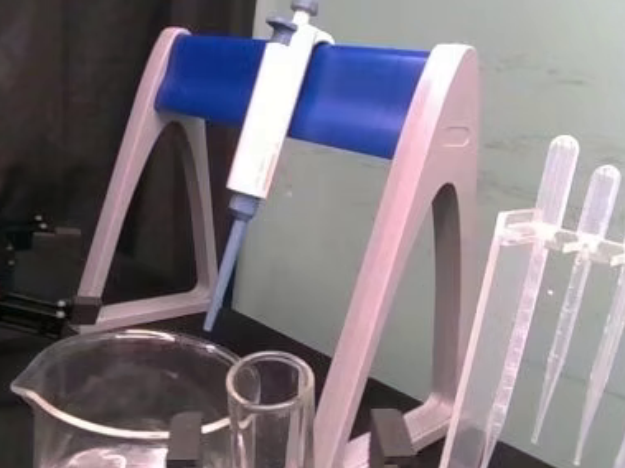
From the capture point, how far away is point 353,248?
0.92 m

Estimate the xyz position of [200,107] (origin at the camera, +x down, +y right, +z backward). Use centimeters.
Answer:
(-10.2, -9.1, -51.8)

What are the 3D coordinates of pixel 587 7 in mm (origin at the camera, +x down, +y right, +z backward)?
(-236, 284, -708)

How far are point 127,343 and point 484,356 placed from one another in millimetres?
202

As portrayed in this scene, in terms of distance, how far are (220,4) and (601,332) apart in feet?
2.13

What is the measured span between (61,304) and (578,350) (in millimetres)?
575

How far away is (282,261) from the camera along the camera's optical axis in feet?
3.31

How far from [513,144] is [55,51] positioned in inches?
22.57

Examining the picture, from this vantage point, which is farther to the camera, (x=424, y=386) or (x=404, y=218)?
(x=424, y=386)

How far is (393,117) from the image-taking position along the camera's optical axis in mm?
401

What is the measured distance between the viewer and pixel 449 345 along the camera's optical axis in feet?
1.55

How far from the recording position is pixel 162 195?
958mm

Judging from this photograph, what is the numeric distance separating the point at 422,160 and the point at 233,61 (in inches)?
7.90

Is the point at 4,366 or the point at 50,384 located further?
the point at 4,366

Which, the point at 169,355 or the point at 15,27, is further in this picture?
the point at 15,27

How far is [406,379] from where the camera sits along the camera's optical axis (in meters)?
0.89

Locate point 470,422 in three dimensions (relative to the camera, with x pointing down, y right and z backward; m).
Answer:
(0.111, 0.092, -0.394)

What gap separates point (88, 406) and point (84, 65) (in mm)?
658

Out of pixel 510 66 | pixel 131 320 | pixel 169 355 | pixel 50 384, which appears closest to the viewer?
pixel 50 384

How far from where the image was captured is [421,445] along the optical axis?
18.08 inches

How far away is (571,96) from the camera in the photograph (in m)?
0.72

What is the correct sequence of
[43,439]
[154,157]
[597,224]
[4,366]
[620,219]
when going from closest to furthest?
[43,439] < [597,224] < [4,366] < [620,219] < [154,157]

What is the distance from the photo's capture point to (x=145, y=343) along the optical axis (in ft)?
0.99
